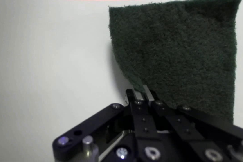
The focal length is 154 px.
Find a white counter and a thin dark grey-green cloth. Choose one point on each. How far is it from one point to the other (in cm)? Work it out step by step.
White counter: pixel (41, 67), depth ≈ 18.9 cm
Thin dark grey-green cloth: pixel (178, 49), depth ≈ 16.1 cm
Offset in the image plane ≈ 15.5 cm
Depth offset = 18.9 − 16.1 = 2.8 cm
Total distance = √(offset in the image plane² + depth offset²) = √(15.5² + 2.8²) = 15.8 cm
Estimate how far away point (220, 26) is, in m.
0.152
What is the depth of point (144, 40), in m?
0.164
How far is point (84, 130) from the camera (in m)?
0.094
